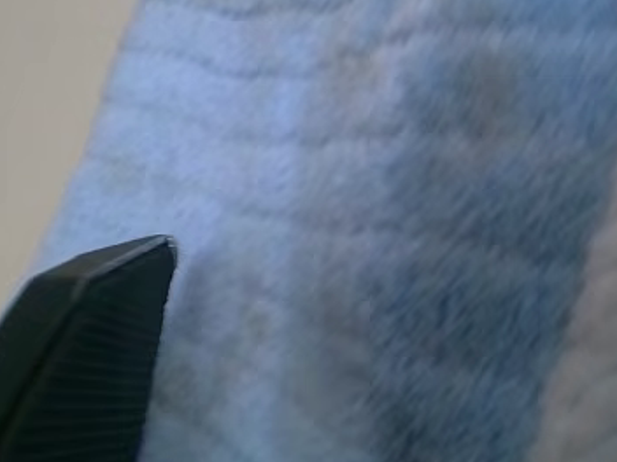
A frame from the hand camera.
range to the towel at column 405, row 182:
77 millimetres
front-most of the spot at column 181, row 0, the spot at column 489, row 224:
the spot at column 489, row 224
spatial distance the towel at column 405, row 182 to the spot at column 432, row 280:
12 millimetres
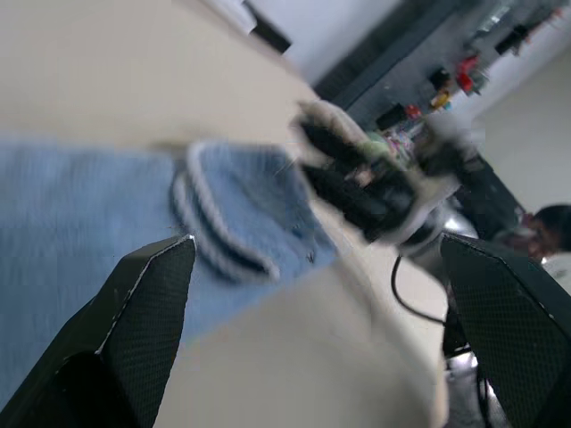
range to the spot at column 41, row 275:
125 millimetres
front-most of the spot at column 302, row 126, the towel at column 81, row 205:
the towel at column 81, row 205
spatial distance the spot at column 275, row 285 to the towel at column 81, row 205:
137 millimetres
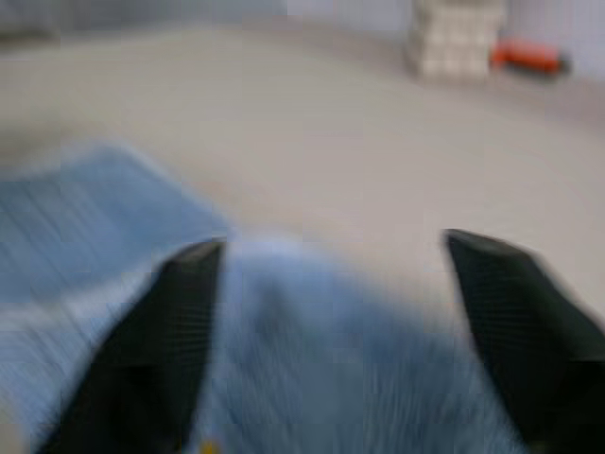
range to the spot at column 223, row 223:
190 millimetres
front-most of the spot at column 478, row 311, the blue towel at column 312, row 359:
the spot at column 478, row 311
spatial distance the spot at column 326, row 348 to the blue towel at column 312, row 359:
7 millimetres
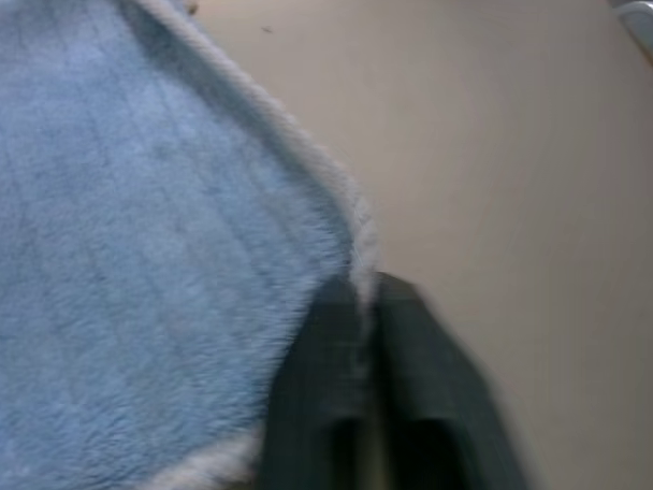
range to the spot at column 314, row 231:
102 millimetres
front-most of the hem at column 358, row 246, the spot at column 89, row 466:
the spot at column 89, row 466
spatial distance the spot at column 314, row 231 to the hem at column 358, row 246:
11 millimetres
